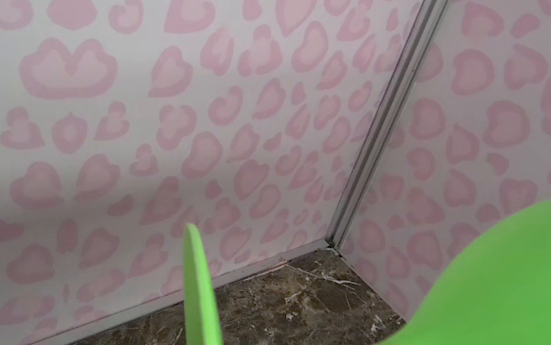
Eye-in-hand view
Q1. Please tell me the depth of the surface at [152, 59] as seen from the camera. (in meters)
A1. 0.494 m.

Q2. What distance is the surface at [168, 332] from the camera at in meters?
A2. 0.646 m.

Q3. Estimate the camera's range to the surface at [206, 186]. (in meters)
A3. 0.660 m.

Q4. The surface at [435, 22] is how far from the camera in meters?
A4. 0.780 m.

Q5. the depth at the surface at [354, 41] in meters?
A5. 0.716 m.

